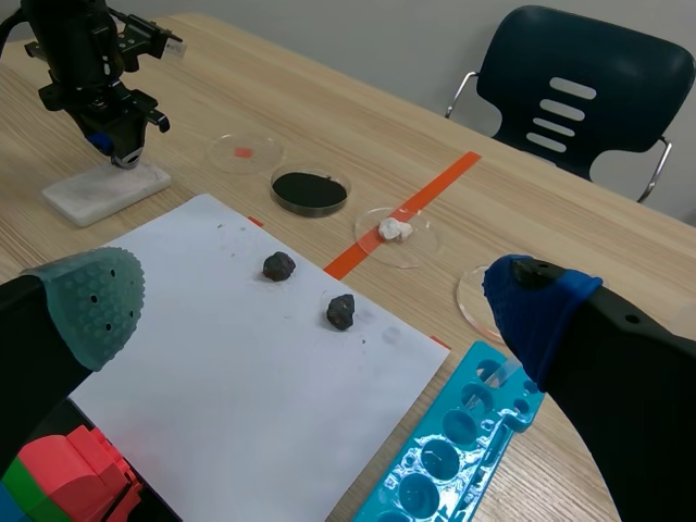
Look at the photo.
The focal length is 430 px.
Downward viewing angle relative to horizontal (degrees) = 45
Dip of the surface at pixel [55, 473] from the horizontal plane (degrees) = 14
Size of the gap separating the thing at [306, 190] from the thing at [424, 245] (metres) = 0.026
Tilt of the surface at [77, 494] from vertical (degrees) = 21
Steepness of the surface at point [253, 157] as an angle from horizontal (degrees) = 1
